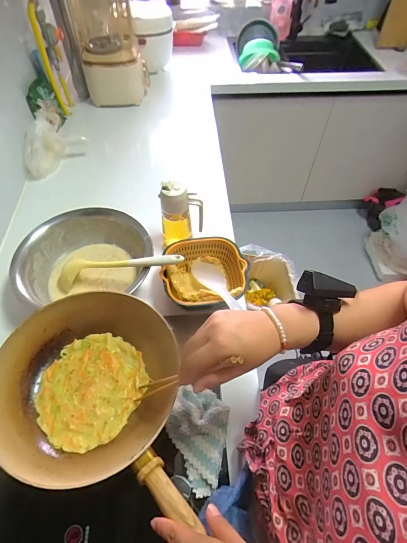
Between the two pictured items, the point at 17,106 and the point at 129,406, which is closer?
the point at 129,406

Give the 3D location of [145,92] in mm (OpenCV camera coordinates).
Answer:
(-226, -694, 1241)

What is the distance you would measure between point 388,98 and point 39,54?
1682mm

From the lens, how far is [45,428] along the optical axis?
1.620ft

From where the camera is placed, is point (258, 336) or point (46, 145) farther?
point (46, 145)

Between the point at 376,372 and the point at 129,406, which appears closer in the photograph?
the point at 376,372

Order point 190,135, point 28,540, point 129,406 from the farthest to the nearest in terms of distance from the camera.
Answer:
point 190,135 > point 28,540 > point 129,406

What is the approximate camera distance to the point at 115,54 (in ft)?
3.572

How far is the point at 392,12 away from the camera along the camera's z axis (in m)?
1.641

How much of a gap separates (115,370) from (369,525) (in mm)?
409

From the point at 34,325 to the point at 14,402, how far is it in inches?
4.78

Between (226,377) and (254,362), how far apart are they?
3.8 centimetres

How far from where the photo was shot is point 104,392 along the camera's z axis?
0.521 meters

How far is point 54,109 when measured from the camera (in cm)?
107.1

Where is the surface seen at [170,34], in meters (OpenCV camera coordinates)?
(-0.132, -0.955, 1.291)

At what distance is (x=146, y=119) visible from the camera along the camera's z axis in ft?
4.393

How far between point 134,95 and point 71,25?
0.921 ft

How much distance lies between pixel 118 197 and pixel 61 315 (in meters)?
1.053

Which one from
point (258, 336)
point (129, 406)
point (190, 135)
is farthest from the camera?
point (190, 135)

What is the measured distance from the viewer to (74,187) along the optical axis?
1.345 metres

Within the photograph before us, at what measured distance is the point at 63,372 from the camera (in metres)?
0.546

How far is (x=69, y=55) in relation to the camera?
106.5 centimetres

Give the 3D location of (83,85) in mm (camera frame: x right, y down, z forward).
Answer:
(-435, -676, 1163)
